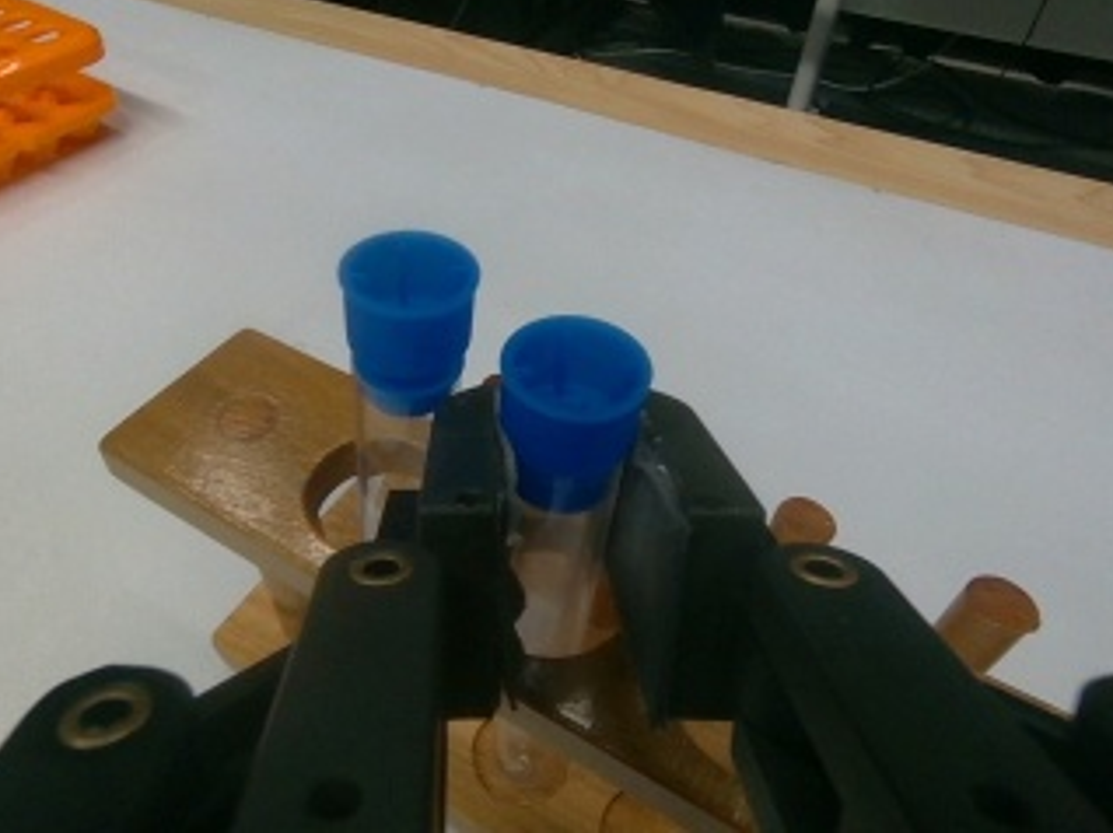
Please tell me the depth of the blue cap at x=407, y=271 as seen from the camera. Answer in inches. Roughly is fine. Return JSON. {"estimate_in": 3}
